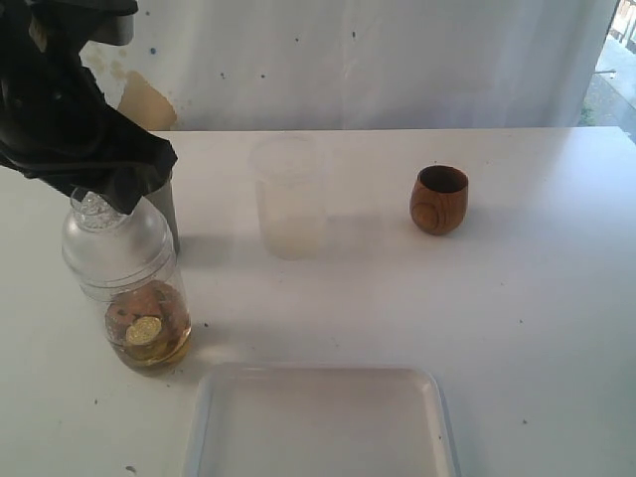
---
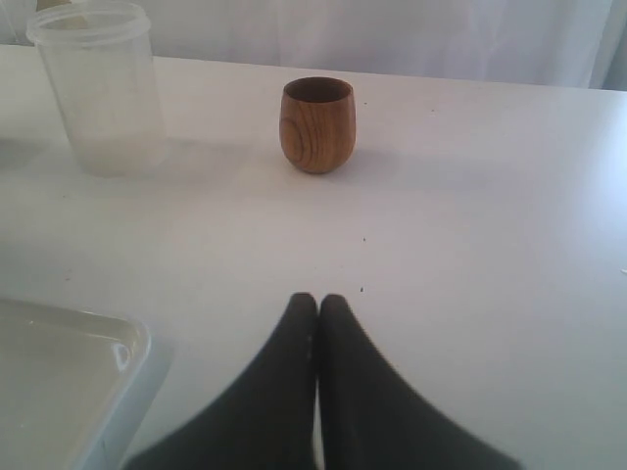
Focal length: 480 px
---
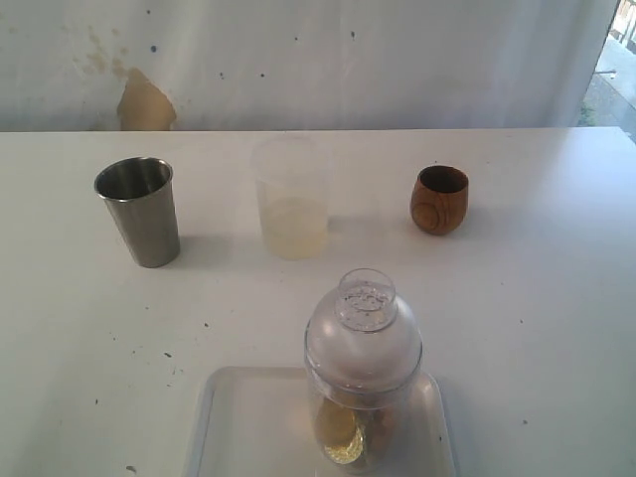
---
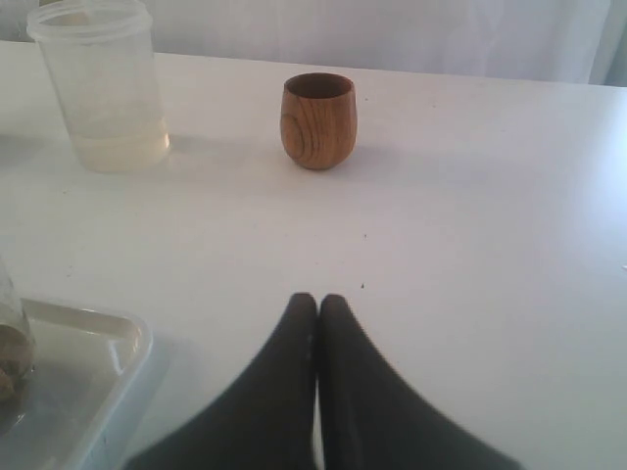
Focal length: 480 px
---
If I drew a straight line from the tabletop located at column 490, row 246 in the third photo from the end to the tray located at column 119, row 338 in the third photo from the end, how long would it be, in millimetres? Approximately 301 millimetres.
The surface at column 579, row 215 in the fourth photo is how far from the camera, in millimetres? 438 millimetres or so.
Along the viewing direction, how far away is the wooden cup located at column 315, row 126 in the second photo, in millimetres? Around 478 millimetres.
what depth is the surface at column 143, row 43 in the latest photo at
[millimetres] I'd estimate 459 millimetres.
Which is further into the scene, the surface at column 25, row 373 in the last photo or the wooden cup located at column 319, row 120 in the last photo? The wooden cup located at column 319, row 120 in the last photo sits farther back.
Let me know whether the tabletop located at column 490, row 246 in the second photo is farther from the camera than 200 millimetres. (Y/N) Y
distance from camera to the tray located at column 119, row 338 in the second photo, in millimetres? Estimated at 331 millimetres.
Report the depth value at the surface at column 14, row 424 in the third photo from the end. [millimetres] Maybe 281 millimetres.
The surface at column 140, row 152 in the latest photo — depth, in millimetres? Depth: 510 millimetres.
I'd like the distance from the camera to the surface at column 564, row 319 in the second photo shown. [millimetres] Estimated at 350 millimetres.
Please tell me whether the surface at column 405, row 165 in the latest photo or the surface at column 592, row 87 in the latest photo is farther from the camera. The surface at column 592, row 87 in the latest photo is farther.
